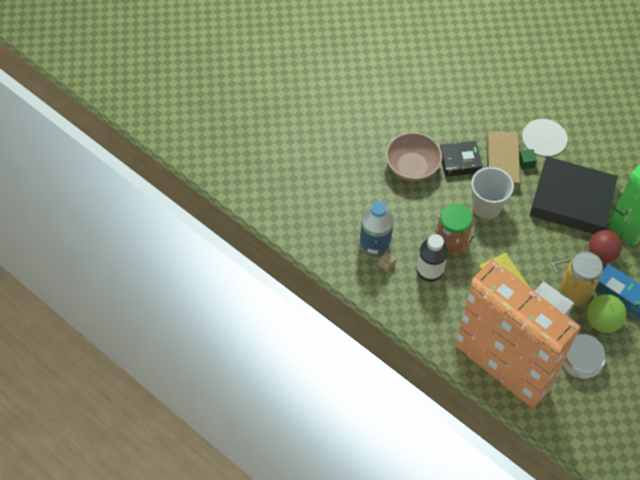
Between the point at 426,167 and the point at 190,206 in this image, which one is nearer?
the point at 426,167

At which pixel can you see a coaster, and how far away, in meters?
(544,137), 2.521 meters

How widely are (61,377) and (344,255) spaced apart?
44.22 inches

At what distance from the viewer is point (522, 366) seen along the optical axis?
2.115 metres

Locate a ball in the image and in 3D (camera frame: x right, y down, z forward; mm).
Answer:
[605,246], at (577, 13, 2317)

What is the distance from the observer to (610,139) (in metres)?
2.526

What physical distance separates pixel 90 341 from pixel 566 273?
146.4 cm

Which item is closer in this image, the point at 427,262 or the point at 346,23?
the point at 427,262

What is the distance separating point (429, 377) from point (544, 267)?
2.816 ft

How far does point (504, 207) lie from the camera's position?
7.983 ft

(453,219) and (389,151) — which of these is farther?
(389,151)

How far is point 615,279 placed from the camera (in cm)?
230.7

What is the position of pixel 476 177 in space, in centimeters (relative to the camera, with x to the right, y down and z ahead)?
(32.5, -13.0, 237.8)

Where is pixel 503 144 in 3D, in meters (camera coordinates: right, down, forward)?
(0.397, -0.207, 2.480)

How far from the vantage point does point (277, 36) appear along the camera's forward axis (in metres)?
2.659

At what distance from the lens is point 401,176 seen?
2.423m

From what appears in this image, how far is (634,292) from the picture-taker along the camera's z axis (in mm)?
2292

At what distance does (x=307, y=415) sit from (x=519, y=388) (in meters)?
0.421

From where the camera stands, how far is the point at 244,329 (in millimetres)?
2175
